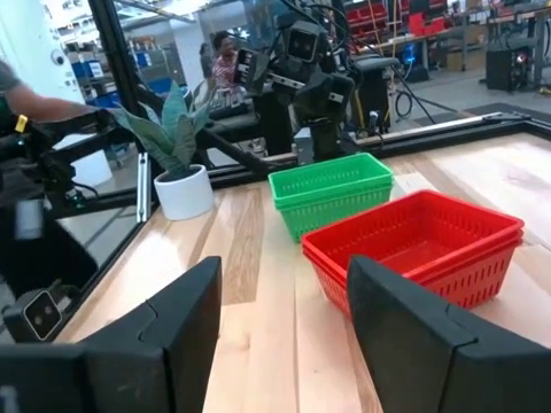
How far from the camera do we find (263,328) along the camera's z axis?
1.235ft

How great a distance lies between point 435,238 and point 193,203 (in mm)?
427

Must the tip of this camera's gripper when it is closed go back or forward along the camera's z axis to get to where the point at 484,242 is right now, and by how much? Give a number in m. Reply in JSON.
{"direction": "forward", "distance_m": 0.197}

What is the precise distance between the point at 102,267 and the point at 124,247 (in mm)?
68

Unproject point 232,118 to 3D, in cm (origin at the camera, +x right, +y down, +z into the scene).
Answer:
(-14.6, -29.3, 124.0)

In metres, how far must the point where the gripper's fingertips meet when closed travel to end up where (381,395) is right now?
0.040

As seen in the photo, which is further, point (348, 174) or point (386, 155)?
point (386, 155)

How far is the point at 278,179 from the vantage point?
1.965 feet

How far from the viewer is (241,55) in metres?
0.589

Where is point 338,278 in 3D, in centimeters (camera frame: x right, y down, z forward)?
(5.3, 6.2, 32.4)

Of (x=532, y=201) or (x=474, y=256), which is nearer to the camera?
(x=474, y=256)

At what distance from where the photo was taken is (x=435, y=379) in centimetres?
6.6

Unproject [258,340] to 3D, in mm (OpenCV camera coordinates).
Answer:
(-17, 131, 363)

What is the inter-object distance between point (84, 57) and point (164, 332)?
14.590 ft

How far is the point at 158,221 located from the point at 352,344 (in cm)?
49.1

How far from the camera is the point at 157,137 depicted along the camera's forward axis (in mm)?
644

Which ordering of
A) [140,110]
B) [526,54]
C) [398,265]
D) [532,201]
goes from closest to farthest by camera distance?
[398,265], [532,201], [140,110], [526,54]

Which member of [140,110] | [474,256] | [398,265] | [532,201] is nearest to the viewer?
[474,256]

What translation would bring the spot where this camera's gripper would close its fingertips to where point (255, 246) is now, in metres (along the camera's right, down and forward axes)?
(-0.032, 0.039, 0.432)

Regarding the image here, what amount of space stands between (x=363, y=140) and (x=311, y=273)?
1.653 feet

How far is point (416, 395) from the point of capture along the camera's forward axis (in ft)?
0.235

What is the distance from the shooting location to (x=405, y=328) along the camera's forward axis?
0.074 meters

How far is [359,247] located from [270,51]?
13.92 inches

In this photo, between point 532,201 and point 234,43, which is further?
point 234,43

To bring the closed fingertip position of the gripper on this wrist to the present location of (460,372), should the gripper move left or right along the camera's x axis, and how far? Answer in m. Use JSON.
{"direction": "right", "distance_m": 0.026}

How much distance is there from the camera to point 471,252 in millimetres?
303

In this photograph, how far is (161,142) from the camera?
65.2cm
